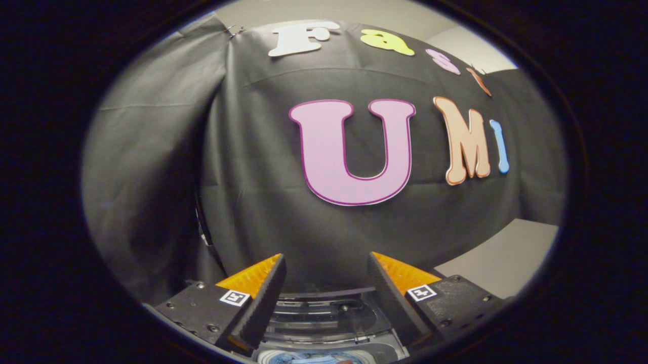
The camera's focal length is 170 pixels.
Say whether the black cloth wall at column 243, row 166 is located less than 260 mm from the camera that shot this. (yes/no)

No.

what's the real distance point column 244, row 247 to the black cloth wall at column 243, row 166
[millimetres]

Approximately 228 mm.

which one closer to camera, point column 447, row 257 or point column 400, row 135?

Point column 400, row 135.

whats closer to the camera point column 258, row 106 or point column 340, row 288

Point column 258, row 106.

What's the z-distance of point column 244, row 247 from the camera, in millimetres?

Approximately 359 mm.

